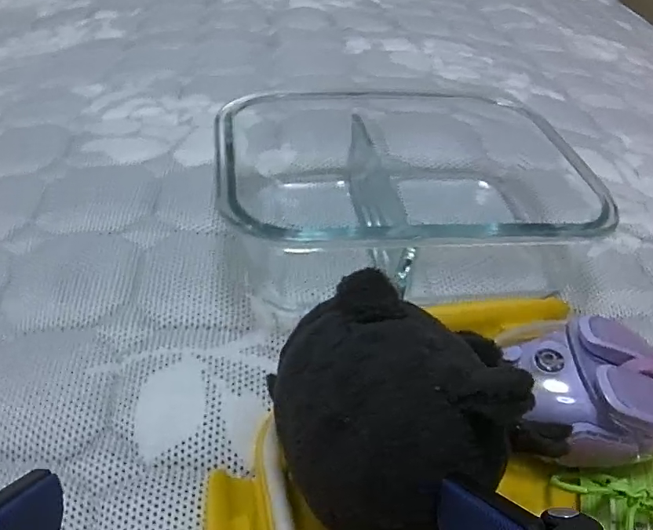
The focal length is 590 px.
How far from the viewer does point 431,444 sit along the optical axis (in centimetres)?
14.4

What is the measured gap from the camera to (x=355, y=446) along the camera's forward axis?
5.87 inches

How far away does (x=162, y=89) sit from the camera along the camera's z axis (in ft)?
1.488

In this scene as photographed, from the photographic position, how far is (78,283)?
0.277 m

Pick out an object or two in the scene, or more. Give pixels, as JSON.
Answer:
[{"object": "glass container", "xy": [412, 170]}]

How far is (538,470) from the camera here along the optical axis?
8.20 inches

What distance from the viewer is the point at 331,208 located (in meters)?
0.341

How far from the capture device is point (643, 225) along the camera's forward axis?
363mm

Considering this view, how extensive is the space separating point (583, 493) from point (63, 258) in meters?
0.271

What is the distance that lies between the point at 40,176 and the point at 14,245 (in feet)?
0.242

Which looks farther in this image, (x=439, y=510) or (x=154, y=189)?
(x=154, y=189)

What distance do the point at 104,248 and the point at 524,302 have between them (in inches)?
8.49

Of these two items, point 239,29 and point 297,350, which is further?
point 239,29

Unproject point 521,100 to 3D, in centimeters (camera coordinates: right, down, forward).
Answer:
(17.5, -14.8, 49.1)

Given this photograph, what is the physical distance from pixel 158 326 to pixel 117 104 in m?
0.248

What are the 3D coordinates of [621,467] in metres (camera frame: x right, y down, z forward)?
(0.121, 0.076, 0.204)

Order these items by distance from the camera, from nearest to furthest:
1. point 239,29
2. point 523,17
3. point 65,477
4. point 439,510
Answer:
point 439,510 < point 65,477 < point 239,29 < point 523,17

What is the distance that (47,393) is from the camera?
22.5 centimetres
